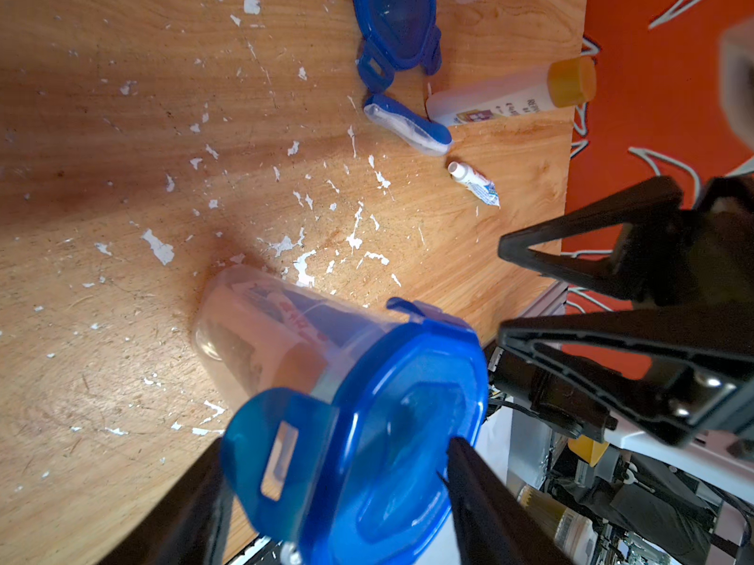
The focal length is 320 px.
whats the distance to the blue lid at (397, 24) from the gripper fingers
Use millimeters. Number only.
274
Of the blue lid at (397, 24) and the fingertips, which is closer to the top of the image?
the blue lid at (397, 24)
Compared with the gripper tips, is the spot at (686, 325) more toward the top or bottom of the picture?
top
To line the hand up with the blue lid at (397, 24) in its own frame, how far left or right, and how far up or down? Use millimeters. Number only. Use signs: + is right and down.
(43, -137)
